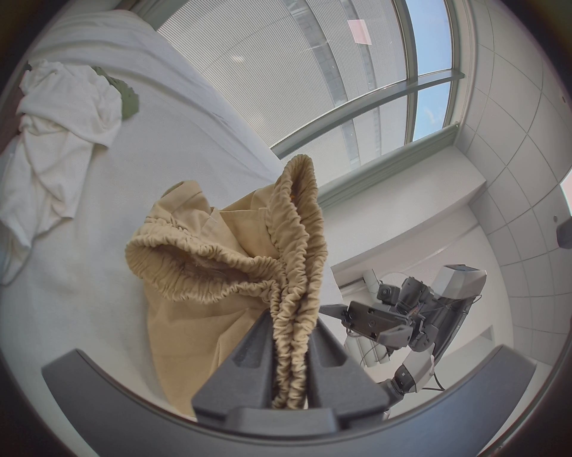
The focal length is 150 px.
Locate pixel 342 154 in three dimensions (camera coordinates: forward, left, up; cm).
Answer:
(149.1, -60.1, 79.5)

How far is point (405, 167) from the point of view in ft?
5.592

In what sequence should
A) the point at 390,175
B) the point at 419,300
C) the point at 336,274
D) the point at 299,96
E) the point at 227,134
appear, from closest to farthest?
the point at 419,300
the point at 227,134
the point at 299,96
the point at 390,175
the point at 336,274

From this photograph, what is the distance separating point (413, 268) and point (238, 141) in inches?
109.47

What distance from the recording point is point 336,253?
6.414 ft

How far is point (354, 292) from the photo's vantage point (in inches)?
88.03

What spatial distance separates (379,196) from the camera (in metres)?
1.848

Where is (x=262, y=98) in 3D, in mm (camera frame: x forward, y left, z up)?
(939, 180, 977)

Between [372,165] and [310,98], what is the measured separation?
1.046 metres

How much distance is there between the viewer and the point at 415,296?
215mm

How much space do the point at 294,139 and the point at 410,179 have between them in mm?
1673

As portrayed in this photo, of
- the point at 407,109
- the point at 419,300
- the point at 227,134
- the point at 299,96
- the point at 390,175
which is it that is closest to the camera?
the point at 419,300

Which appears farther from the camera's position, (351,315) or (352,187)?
(352,187)

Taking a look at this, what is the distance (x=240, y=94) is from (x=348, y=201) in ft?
5.778

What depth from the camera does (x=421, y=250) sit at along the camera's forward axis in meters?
1.939

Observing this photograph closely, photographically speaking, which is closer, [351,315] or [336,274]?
[351,315]

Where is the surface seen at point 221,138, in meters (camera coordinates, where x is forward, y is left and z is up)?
(0.459, 0.222, 0.310)

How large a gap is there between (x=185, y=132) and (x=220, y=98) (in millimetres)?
614

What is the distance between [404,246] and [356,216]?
1.046 metres

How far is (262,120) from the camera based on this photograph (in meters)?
1.098

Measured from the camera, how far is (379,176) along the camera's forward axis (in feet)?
5.820

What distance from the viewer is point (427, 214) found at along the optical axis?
1541 millimetres

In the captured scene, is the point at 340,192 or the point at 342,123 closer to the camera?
the point at 342,123
